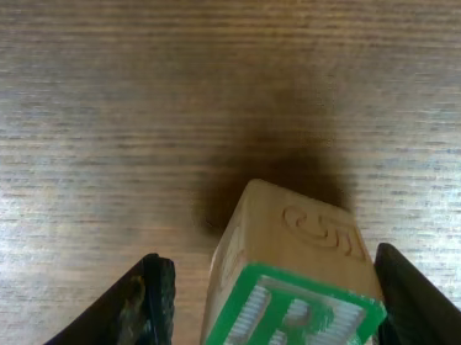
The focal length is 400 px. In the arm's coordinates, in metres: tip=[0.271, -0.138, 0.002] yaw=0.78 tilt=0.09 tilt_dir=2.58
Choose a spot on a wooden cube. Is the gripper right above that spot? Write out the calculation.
Wooden cube: at (295, 303)
Spot straight below the gripper: (254, 274)
Error right in the picture ≈ 0.008 m
Error up in the picture ≈ 0.008 m, after correcting for the viewing angle (in raw pixels, the point is below the landing spot)
Picture right, in the arm's axes = (cos(yaw), sin(yaw)) = (cos(0.78), sin(0.78)) = (0.711, 0.703)
Picture up, in the arm's axes = (-sin(yaw), cos(yaw)) = (-0.703, 0.711)
Move = error right × picture right + error up × picture up = 0.008 × (0.711, 0.703) + 0.008 × (-0.703, 0.711) = (0.000, 0.011) m
Target = tip + move = (0.271, -0.138) + (0.000, 0.011) = (0.271, -0.127) m
Distance to move = √(0.000² + 0.011²) = 0.011 m
Lined up (within 0.02 m)? 0.011 < 0.02, so yes
